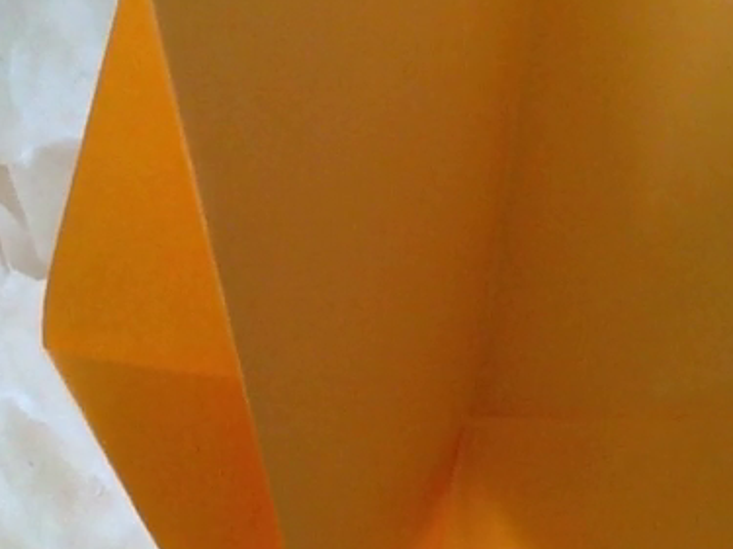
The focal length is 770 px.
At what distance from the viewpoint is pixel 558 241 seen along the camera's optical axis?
0.293 feet

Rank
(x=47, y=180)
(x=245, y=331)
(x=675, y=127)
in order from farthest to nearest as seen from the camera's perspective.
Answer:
1. (x=47, y=180)
2. (x=675, y=127)
3. (x=245, y=331)

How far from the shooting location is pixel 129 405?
7.2 centimetres

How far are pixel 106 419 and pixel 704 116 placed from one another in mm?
69

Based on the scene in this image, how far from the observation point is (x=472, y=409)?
3.78 inches

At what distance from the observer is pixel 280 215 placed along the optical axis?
0.061m

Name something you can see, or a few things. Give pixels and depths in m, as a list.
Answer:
- plane (517,215): 0.091 m

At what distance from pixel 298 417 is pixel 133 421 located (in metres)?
0.016

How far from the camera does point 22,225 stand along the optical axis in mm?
147

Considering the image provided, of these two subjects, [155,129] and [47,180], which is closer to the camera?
[155,129]

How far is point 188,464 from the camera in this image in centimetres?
7.5

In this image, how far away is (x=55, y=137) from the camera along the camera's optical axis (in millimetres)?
139

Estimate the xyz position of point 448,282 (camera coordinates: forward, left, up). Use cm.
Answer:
(8.4, -0.9, -0.1)

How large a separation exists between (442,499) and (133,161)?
2.22 inches

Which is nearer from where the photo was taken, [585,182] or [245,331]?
[245,331]

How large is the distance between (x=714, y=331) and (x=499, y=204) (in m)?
0.028

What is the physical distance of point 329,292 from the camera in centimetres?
6.8

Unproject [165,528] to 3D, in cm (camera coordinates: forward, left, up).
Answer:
(8.1, 2.1, -2.7)
